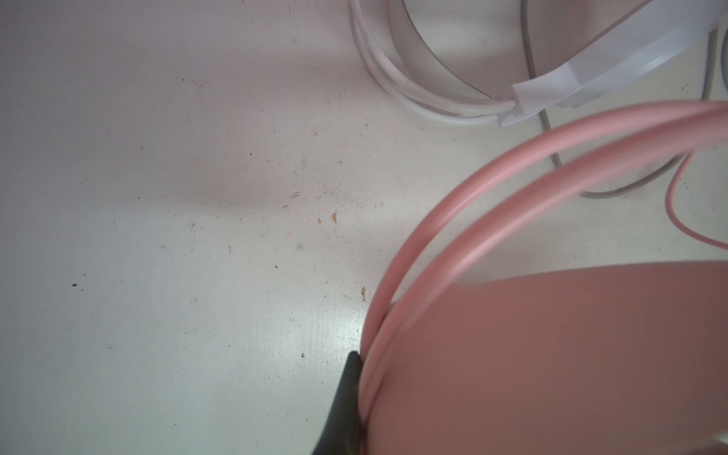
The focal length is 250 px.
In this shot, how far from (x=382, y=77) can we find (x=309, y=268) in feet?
0.503

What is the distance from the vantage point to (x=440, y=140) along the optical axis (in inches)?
8.33

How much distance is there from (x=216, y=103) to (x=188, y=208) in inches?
3.04

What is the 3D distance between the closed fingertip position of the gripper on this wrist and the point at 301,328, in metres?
0.130

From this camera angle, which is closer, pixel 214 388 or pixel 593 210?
pixel 214 388

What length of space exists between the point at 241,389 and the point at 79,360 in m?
0.121

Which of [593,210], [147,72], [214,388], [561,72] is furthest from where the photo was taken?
[593,210]

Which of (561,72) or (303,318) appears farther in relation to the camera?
(303,318)

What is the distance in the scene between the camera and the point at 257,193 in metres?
0.199

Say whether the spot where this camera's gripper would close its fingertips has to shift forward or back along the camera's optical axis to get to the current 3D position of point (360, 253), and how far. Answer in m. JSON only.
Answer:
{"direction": "forward", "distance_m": 0.117}

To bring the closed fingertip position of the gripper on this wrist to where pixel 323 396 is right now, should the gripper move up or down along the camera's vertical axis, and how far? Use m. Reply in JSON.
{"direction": "down", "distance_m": 0.086}

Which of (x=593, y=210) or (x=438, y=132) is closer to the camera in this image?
(x=438, y=132)

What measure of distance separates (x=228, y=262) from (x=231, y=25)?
0.548ft

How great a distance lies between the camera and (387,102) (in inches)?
8.08

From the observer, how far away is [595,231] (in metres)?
0.233

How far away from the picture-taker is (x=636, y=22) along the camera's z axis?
131 mm

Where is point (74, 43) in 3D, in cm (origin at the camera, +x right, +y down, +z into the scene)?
(-20.5, -11.9, 17.9)

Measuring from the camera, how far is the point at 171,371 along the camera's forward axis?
20.1cm

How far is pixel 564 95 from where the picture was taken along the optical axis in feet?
0.531

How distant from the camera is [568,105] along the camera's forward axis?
0.171 metres

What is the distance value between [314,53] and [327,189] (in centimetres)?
9.8

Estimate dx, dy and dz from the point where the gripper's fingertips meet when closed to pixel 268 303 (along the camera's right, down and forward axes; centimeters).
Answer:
(-7.7, 0.9, 11.2)

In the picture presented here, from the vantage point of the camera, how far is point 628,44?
13.7cm

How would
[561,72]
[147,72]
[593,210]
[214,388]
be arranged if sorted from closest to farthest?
1. [561,72]
2. [147,72]
3. [214,388]
4. [593,210]

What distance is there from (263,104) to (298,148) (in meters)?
0.040

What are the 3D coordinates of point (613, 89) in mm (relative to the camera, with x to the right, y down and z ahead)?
(155, -78, 158)

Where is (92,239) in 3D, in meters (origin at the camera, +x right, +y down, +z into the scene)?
(-0.203, 0.011, 0.189)
